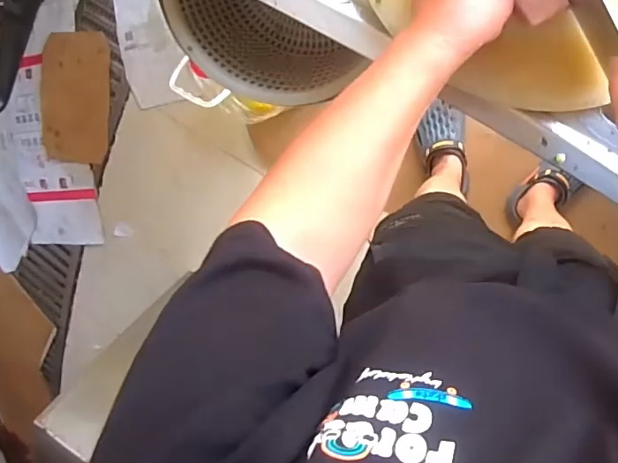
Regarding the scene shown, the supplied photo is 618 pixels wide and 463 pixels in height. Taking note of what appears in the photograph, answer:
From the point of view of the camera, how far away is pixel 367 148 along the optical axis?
0.360 m

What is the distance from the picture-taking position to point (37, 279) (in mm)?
1716

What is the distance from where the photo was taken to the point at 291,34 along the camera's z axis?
685 millimetres

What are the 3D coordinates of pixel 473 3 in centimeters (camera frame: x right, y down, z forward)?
(11.5, -17.0, 36.7)

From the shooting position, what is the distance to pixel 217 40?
2.134ft

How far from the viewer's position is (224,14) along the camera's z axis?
666 millimetres

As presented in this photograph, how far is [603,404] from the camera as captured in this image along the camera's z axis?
238mm

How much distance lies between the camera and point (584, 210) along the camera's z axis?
1.129 m

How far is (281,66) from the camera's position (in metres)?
0.654

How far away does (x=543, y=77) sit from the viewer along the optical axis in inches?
18.92
